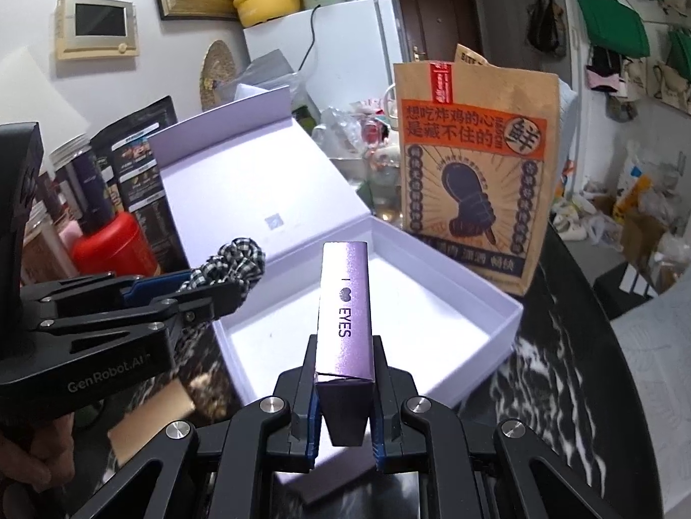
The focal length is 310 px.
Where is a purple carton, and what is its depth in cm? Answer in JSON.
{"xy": [344, 360], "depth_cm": 7.7}
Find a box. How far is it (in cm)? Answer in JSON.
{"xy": [240, 171], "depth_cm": 39.0}
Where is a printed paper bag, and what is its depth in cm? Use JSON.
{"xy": [478, 134], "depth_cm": 24.2}
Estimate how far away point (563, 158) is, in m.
0.459
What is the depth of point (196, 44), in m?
0.702
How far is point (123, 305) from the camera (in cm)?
14.5
